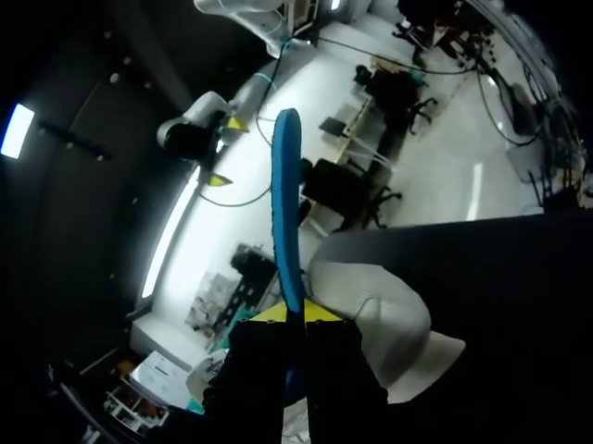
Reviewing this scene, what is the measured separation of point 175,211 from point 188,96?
5.518 feet

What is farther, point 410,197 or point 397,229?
point 410,197

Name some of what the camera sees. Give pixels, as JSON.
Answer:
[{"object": "blue insole", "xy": [285, 204]}]

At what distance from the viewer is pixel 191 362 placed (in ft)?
7.84

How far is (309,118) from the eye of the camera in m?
3.14

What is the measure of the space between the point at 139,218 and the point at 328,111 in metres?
3.88

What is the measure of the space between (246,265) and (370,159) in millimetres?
2589

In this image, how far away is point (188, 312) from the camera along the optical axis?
113.35 inches

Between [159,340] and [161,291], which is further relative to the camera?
[161,291]

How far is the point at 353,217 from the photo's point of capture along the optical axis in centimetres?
277.9

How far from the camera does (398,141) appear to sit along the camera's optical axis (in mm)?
2559

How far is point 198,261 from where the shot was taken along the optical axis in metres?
2.95

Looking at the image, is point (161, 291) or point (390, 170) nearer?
point (390, 170)

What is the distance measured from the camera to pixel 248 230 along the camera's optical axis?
9.793ft

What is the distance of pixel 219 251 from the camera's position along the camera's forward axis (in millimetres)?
2957

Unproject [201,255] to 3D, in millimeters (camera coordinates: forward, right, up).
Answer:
(2954, -1609, -468)

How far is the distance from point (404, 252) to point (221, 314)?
2.92 meters

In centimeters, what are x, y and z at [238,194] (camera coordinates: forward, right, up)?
(303.1, -96.4, 53.4)
